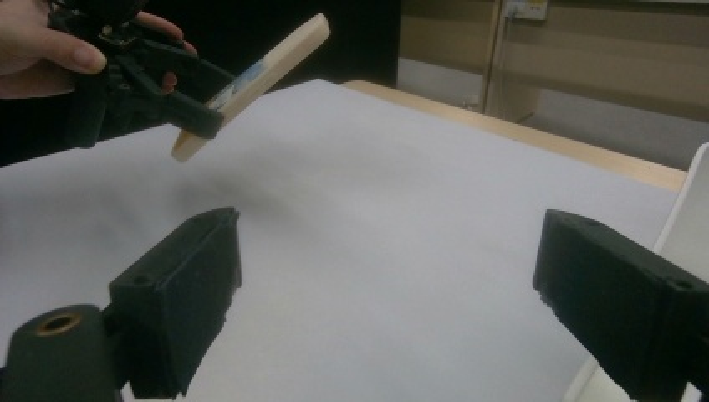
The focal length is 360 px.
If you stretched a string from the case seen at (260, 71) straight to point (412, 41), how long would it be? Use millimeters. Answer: 1895 mm
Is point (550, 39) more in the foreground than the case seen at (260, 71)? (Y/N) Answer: N
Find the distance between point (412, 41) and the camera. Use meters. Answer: 1.972 m
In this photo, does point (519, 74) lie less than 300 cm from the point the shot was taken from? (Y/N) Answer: Y
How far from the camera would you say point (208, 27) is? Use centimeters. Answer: 98.0 cm
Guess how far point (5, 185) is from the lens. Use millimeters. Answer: 400 mm
